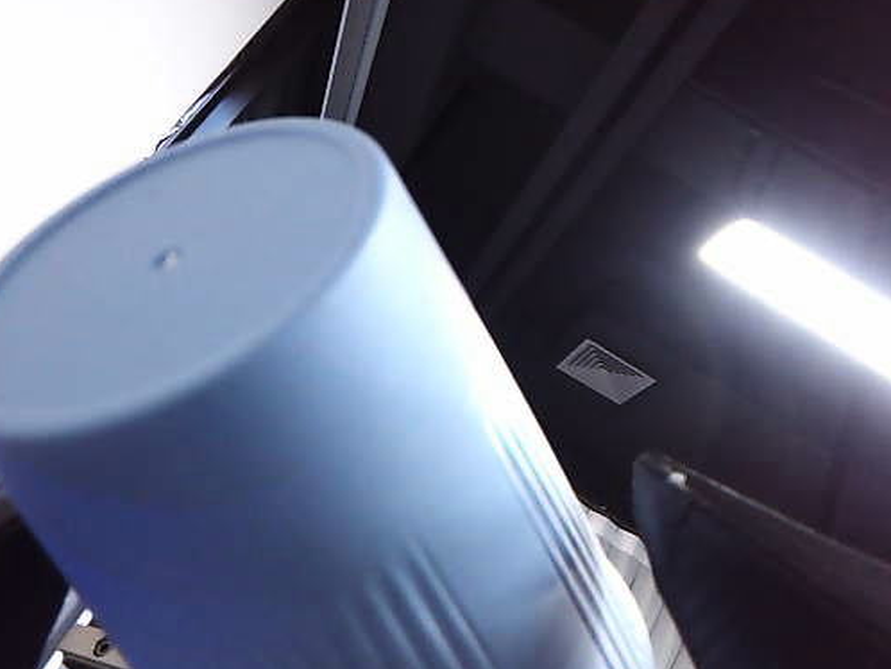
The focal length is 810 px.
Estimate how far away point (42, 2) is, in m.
1.075
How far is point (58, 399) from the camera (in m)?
0.083
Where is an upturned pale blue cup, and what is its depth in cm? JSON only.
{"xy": [262, 424], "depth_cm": 8.2}
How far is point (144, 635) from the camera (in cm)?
9.6
